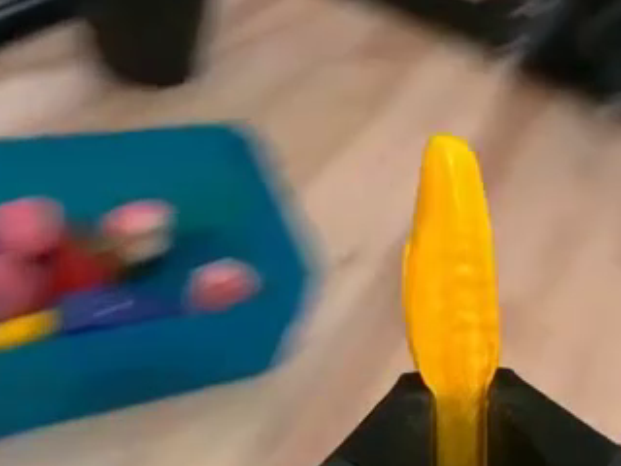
distance camera the yellow toy banana @ (453,313)
(in millimeters) Answer in a sentence.
Answer:
From where the picture was taken, the yellow toy banana @ (453,313) is about 100 millimeters away.
How far to go forward till I'm level with the teal tupperware @ (189,354) (millimeters)? Answer in a sentence.
Answer:
The approach depth from the fingertips to the teal tupperware @ (189,354) is about 152 millimeters.
Relative to my fingertips, how far to the side is the yellow toy banana @ (453,313) (millimeters)? Answer in a sentence.
Answer:
Taken left-right from the claw, the yellow toy banana @ (453,313) is located 1 millimeter left.
Which way should the end effector shift to line up with the teal tupperware @ (189,354), left or right? Answer in a sentence.
Answer:
The teal tupperware @ (189,354) lies to the gripper's left.
Which vertical adjustment, up or down in the camera picture, aims the jaws straight at the yellow toy banana @ (453,313)? Answer in a sentence.
Answer:
To be aimed dead at the yellow toy banana @ (453,313), I should move in my camera view up.
